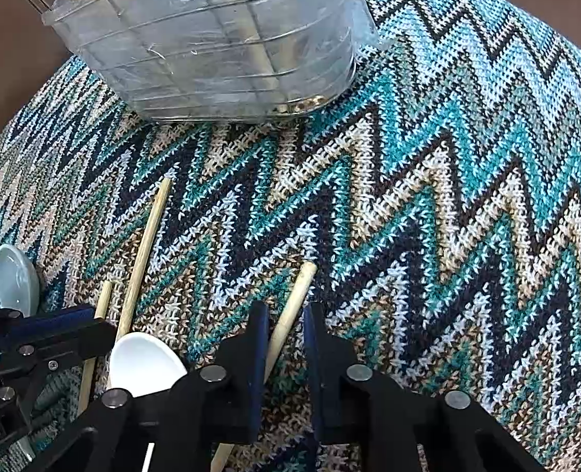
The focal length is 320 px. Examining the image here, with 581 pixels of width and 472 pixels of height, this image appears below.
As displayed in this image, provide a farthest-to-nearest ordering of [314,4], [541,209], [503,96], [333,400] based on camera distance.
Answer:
[503,96], [541,209], [314,4], [333,400]

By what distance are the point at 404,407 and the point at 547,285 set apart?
0.095m

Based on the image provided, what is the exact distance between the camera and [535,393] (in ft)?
0.301

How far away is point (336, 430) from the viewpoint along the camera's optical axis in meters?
0.066

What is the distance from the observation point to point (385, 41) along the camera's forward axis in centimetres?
15.9

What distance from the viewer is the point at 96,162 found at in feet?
0.567

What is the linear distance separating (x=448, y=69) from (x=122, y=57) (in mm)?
168

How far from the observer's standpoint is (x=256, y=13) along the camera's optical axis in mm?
88

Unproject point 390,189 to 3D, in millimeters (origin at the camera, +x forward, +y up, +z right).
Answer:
(132, 20, 43)

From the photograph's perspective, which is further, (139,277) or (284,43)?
(139,277)

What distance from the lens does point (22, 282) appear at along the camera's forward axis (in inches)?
5.39

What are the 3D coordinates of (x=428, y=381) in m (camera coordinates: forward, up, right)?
(0.105, -0.056, 0.053)

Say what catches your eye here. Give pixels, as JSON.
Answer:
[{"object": "clear utensil holder", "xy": [216, 32]}]

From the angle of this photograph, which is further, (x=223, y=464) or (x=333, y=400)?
(x=223, y=464)

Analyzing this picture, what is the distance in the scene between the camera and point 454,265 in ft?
0.384

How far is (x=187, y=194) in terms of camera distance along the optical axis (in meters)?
0.150

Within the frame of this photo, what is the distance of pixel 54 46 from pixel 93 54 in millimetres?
238

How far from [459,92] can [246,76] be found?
0.111m
